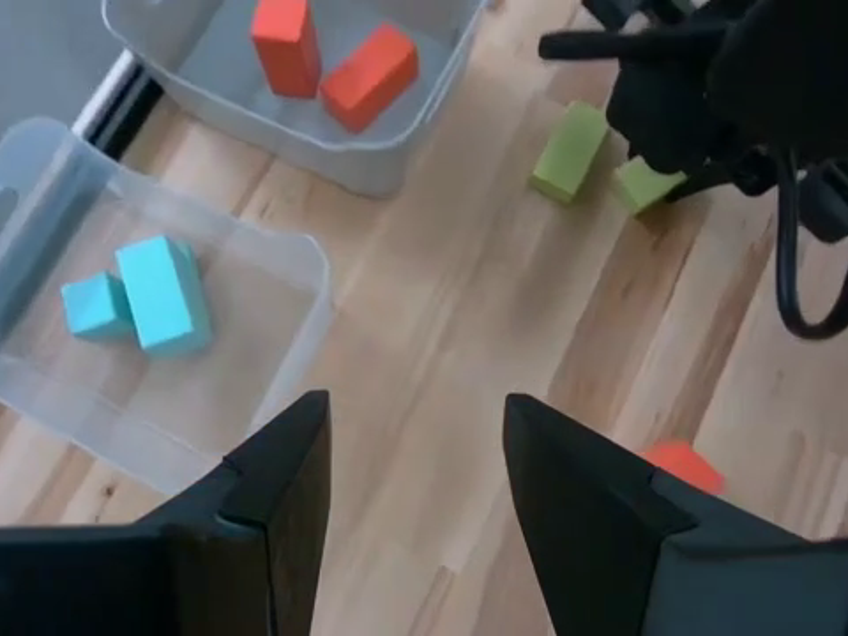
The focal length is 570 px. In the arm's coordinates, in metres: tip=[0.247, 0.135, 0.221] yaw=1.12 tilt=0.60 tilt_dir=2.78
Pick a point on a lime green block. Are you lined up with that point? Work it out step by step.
Lime green block: at (567, 156)
Where the gripper would land if lowered straight down: (426, 452)
Error right in the picture ≈ 0.091 m
Error up in the picture ≈ 0.177 m
Picture right, in the arm's axes = (cos(yaw), sin(yaw)) = (cos(1.12), sin(1.12)) = (0.436, 0.900)
Picture up, in the arm's axes = (-sin(yaw), cos(yaw)) = (-0.900, 0.436)
Move = error right × picture right + error up × picture up = 0.091 × (0.436, 0.900) + 0.177 × (-0.900, 0.436) = (-0.120, 0.159) m
Target = tip + move = (0.247, 0.135) + (-0.120, 0.159) = (0.127, 0.294) m
Length of the move = √((-0.120)² + 0.159²) = 0.199 m
Lined up (within 0.02 m)? 0.199 ≥ 0.02, so no
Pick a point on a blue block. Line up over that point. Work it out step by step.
Blue block: at (159, 274)
Where the gripper would land if lowered straight down: (426, 452)
Error right in the picture ≈ -0.143 m
Error up in the picture ≈ 0.093 m
Picture right, in the arm's axes = (cos(yaw), sin(yaw)) = (cos(1.12), sin(1.12)) = (0.436, 0.900)
Picture up, in the arm's axes = (-sin(yaw), cos(yaw)) = (-0.900, 0.436)
Move = error right × picture right + error up × picture up = -0.143 × (0.436, 0.900) + 0.093 × (-0.900, 0.436) = (-0.146, -0.088) m
Target = tip + move = (0.247, 0.135) + (-0.146, -0.088) = (0.101, 0.047) m
Length of the move = √((-0.146)² + (-0.088)²) = 0.170 m
Lined up before moving (within 0.02 m)? 0.170 ≥ 0.02, so no
